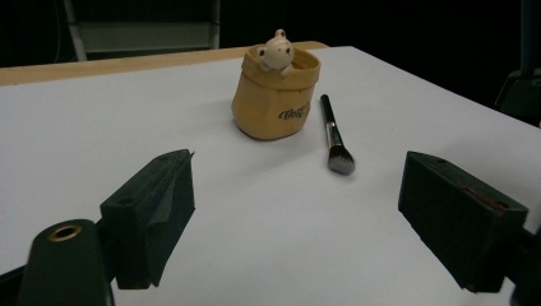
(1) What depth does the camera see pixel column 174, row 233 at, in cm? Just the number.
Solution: 8
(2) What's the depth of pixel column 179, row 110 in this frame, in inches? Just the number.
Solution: 12
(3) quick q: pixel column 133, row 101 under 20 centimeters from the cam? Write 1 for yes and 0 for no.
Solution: 0
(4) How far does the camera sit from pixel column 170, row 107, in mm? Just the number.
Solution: 313
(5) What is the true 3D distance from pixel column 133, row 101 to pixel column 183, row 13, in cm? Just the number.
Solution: 149
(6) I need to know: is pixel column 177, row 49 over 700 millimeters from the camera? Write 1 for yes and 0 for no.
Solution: 1
